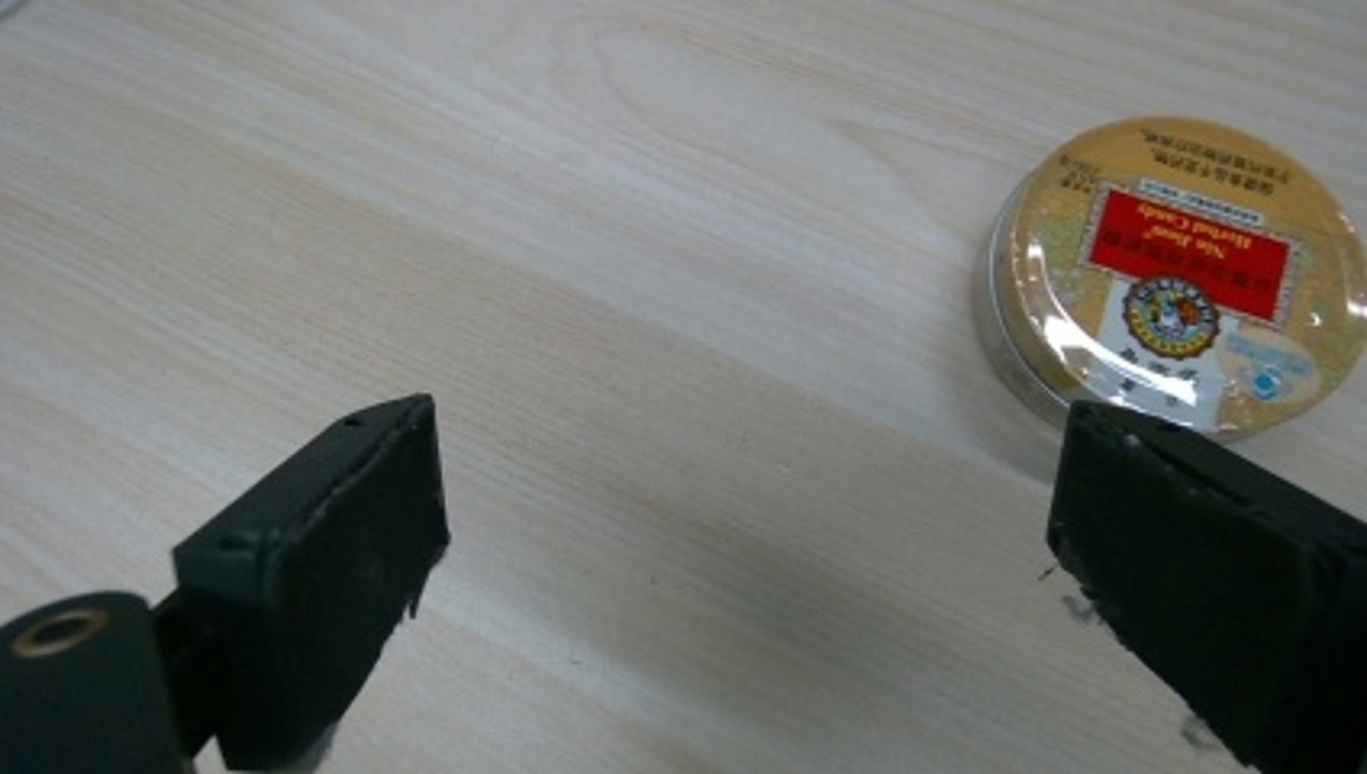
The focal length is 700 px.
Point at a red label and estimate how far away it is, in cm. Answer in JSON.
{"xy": [1155, 240], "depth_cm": 14.3}
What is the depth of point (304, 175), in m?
0.187
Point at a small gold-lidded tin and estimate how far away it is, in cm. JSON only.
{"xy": [1175, 282], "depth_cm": 14.1}
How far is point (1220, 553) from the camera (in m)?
0.067
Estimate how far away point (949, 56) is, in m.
0.185
